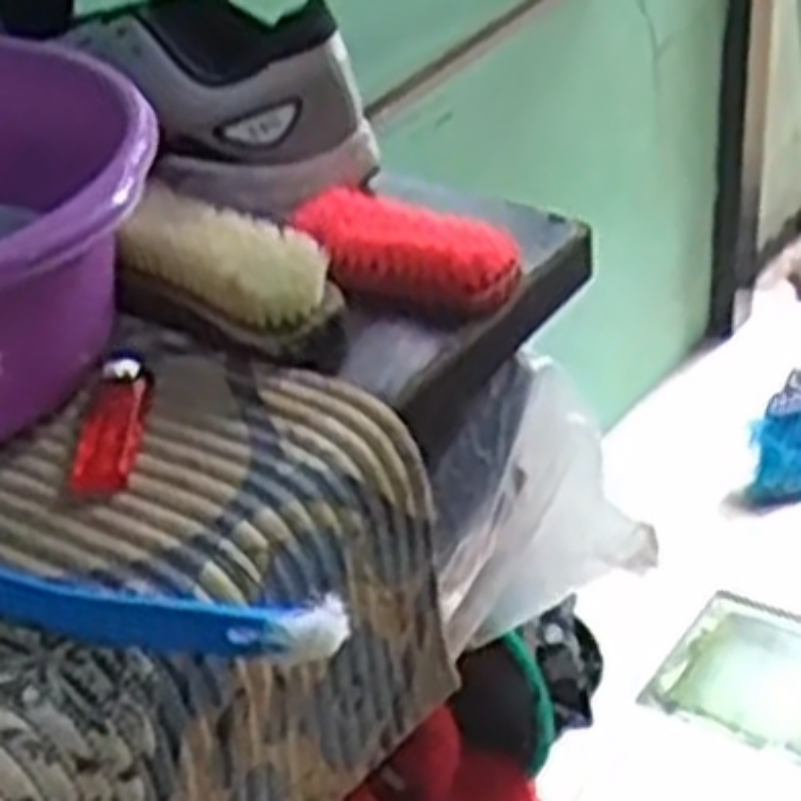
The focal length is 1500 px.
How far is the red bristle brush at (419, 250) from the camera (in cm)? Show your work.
Opposite edges: (289, 222), (519, 282)
True size across the view ~ 11.5 cm
Size in the image = sqrt((519 - 289)**2 + (282 - 222)**2) = 238 px
Depth = focal length * true size / size in the image = 1500 * 11.5 / 238 = 72.5 cm
